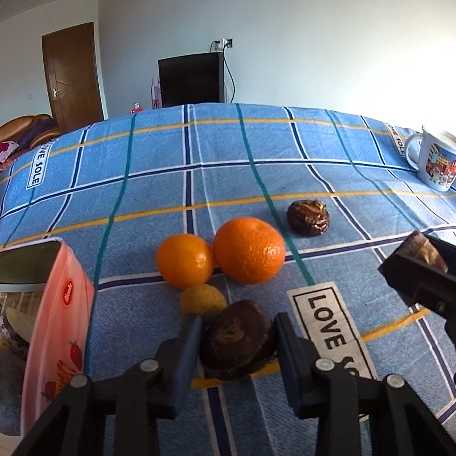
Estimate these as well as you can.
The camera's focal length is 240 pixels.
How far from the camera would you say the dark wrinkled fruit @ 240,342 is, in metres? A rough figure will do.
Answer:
0.10 m
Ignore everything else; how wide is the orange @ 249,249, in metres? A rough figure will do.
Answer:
0.05 m
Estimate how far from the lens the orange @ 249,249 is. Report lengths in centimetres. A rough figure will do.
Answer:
14 cm
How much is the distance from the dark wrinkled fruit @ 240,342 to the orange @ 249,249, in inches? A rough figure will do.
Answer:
2 in
